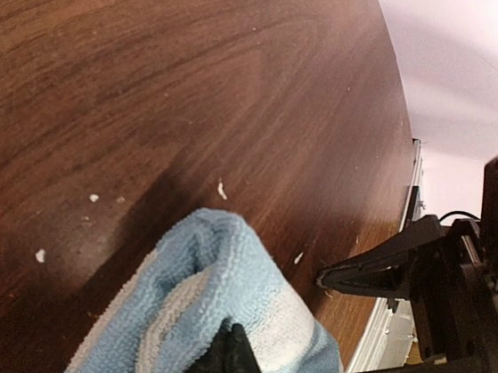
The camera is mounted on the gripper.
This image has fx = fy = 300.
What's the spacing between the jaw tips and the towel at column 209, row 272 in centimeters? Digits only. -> 3.4
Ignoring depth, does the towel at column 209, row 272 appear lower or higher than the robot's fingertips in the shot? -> higher
